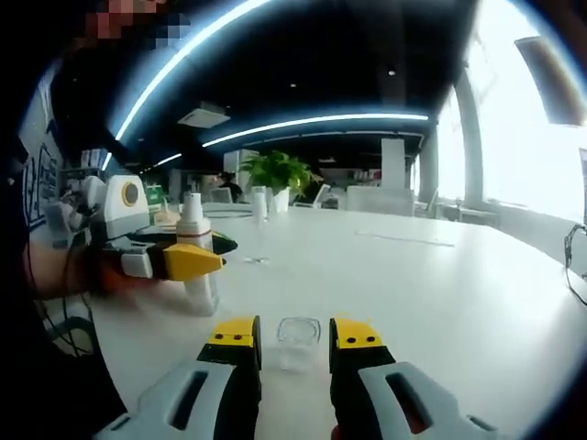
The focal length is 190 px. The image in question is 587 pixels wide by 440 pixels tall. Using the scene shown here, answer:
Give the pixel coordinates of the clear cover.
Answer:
(299, 340)

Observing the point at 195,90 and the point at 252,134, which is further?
the point at 252,134

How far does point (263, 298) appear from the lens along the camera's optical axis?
0.209 m

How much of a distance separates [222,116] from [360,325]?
418.4 centimetres

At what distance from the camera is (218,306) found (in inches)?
7.20

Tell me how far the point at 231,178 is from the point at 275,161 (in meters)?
2.953

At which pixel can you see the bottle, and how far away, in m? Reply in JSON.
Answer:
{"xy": [194, 225], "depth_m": 0.144}

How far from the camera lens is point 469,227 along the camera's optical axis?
2.271 feet

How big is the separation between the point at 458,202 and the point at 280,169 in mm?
2369

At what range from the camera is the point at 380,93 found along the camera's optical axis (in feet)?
8.282

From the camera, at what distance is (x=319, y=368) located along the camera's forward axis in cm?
11.3

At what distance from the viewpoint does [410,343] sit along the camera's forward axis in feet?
0.418

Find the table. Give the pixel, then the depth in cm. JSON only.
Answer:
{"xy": [459, 302], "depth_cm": 16.9}

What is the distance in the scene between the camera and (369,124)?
12.225 feet

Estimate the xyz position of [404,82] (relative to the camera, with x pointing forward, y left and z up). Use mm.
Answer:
(2080, -1568, 2207)

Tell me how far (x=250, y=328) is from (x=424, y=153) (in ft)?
17.290

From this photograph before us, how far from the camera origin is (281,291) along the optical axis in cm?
22.6

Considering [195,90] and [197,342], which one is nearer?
[197,342]

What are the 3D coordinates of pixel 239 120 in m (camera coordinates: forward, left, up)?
(3.596, 1.335, 2.273)

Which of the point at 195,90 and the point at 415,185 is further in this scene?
the point at 415,185
